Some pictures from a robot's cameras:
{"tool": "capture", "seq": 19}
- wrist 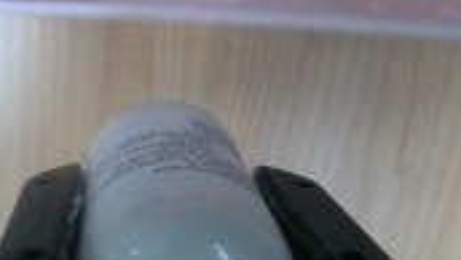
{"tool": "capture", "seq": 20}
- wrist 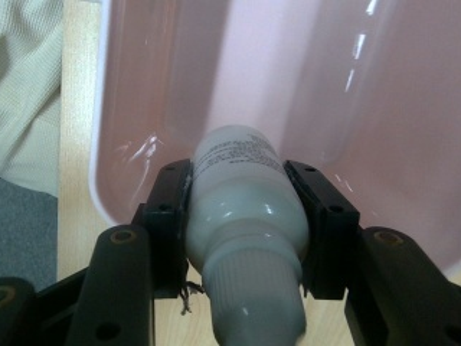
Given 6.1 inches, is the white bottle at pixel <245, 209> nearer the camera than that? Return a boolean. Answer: True
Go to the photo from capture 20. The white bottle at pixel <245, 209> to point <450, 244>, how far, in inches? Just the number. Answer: 4.6
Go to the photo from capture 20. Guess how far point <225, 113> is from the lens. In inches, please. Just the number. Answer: 9.2
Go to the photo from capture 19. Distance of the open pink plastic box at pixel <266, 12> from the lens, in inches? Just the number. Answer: 10.1
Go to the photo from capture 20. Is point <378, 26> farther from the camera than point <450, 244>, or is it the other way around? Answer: point <378, 26>
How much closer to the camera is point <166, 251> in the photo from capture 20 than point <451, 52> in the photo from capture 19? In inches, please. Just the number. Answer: 8.0
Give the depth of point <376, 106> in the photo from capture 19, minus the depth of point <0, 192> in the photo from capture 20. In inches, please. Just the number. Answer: -22.9
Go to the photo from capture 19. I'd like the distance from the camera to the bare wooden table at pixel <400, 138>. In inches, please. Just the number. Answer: 11.3
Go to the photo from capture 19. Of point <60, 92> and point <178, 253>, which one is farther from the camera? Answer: point <60, 92>
